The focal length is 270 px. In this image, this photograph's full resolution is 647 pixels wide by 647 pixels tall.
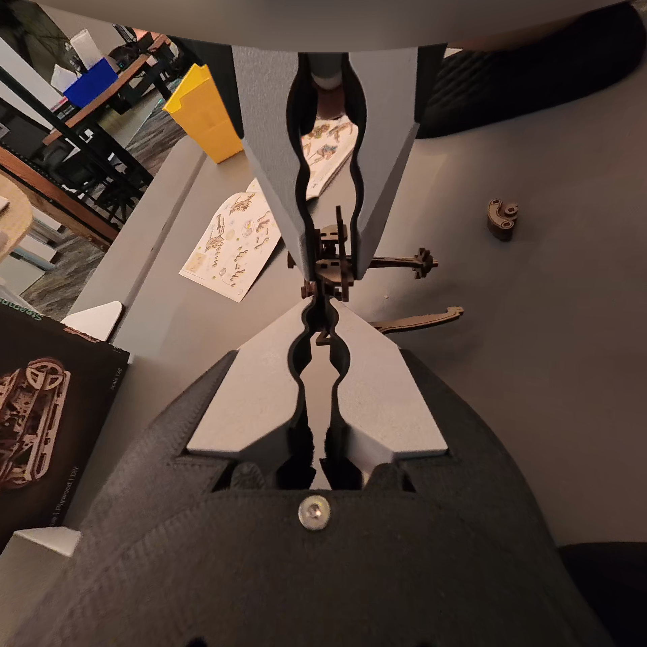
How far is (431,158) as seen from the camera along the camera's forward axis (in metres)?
0.260

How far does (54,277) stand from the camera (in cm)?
300.8

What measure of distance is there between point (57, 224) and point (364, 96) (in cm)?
551.8

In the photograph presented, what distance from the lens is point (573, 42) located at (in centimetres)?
22.4

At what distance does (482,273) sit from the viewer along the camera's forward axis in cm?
18.2

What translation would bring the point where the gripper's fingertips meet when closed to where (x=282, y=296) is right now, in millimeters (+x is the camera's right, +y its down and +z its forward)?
(-37, -11, 100)

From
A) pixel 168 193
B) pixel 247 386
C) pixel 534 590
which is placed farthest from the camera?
pixel 168 193

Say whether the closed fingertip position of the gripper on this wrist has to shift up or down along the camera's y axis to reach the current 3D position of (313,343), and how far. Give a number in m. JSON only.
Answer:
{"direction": "down", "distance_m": 0.030}

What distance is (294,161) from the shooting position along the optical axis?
0.357ft

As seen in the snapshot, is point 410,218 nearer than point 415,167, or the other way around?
point 410,218

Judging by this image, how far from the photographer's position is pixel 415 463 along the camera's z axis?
0.062m

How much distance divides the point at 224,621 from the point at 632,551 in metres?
0.145

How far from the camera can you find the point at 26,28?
4.296 m

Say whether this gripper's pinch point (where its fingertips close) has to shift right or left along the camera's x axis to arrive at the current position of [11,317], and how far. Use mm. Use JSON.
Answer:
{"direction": "left", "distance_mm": 251}

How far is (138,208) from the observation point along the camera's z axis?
0.566 meters

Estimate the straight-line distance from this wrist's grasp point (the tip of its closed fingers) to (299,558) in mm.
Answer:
120

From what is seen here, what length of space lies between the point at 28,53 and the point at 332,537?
7.671 metres

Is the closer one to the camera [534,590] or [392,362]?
[534,590]

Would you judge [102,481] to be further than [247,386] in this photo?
Yes

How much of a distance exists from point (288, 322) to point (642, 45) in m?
0.343

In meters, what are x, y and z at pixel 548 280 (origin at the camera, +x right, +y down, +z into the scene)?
(0.135, -0.025, 0.162)

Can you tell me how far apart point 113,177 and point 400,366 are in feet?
7.284

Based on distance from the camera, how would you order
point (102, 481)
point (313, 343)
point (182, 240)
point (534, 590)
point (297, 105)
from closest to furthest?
point (534, 590) < point (297, 105) < point (313, 343) < point (102, 481) < point (182, 240)

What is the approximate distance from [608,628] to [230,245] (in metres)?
0.366

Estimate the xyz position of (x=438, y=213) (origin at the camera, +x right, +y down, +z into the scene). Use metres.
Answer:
(0.095, -0.090, 0.223)

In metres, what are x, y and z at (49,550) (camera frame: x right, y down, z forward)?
(-0.210, 0.173, 0.207)

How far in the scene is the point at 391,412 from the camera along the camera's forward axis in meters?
0.073
